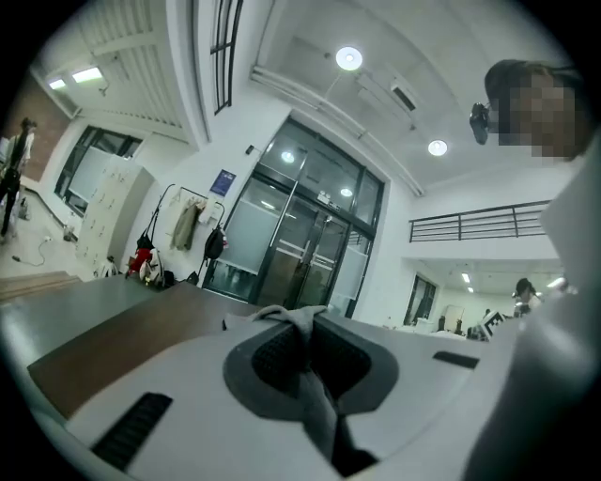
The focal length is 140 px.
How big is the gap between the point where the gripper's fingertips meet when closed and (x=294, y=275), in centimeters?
287.8

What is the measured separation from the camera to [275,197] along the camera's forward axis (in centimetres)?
284.6

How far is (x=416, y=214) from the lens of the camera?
12.953 ft

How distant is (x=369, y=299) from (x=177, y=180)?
476.4 cm

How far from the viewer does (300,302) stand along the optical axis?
2934 mm

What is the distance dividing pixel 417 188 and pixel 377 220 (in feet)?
6.655

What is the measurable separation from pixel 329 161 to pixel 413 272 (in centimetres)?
446.1

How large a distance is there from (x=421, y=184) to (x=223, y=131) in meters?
5.872

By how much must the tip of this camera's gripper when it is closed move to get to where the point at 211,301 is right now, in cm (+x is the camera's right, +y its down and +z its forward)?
(-45.7, 23.3, 48.5)

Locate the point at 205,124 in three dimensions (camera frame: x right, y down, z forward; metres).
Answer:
(-1.618, -1.939, 1.647)

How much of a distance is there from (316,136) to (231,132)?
2169mm

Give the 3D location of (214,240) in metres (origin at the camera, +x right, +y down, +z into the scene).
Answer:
(-1.251, -0.021, 1.804)

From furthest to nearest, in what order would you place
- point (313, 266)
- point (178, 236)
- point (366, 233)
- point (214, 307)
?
point (366, 233) > point (313, 266) > point (178, 236) > point (214, 307)

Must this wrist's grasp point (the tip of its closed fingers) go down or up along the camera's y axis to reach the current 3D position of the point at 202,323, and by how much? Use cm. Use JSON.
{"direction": "down", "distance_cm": 22.3}

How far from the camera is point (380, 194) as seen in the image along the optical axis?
4020mm

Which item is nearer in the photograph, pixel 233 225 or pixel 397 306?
pixel 233 225

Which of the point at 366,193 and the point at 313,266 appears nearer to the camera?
the point at 313,266

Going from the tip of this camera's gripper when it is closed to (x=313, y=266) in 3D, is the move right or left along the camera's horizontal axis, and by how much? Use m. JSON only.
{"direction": "right", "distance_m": 0.195}

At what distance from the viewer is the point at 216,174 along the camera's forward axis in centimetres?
209.9

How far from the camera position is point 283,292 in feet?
9.229

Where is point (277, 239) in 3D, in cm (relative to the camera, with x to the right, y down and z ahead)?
(-52.2, -6.7, 278.4)

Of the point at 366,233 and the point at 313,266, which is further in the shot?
the point at 366,233

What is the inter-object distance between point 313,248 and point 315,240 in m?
0.171

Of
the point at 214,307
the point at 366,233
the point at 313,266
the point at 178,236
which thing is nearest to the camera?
the point at 214,307

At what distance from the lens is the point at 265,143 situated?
7.994 ft

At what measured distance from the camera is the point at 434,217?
328.1 centimetres

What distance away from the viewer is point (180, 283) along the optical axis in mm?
604
